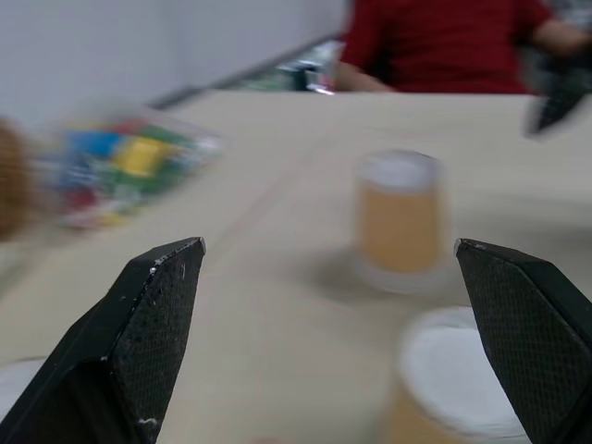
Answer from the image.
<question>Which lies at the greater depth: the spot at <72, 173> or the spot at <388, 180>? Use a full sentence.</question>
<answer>Between the spot at <72, 173> and the spot at <388, 180>, the more distant from the lens is the spot at <72, 173>.</answer>
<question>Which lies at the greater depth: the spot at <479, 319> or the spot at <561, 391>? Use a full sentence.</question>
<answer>Between the spot at <479, 319> and the spot at <561, 391>, the more distant from the lens is the spot at <479, 319>.</answer>
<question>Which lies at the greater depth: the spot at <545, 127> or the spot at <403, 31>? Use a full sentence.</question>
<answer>Between the spot at <545, 127> and the spot at <403, 31>, the more distant from the lens is the spot at <403, 31>.</answer>
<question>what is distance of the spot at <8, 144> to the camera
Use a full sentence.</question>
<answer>From the lens, the spot at <8, 144> is about 0.305 m away.</answer>
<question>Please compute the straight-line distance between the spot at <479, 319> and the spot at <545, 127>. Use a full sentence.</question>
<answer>The direct distance between the spot at <479, 319> and the spot at <545, 127> works out to 0.183 m.</answer>
